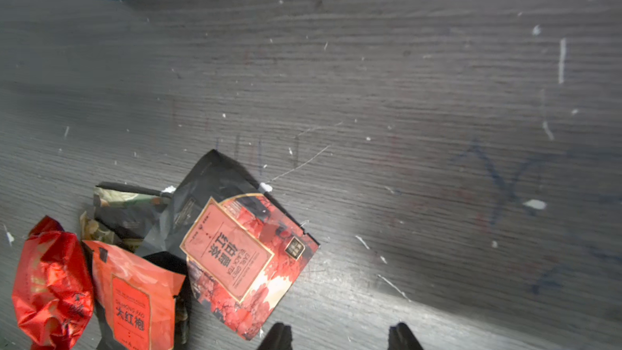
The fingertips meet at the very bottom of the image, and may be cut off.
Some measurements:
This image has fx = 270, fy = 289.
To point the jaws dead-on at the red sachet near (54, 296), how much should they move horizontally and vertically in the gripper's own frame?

The in-plane displacement from the gripper axis to the red sachet near (54, 296) amounts to 18.6 cm to the left and 4.6 cm down.

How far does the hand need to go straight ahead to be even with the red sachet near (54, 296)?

The approach-axis offset between the TCP and the red sachet near (54, 296) is 5.5 cm.

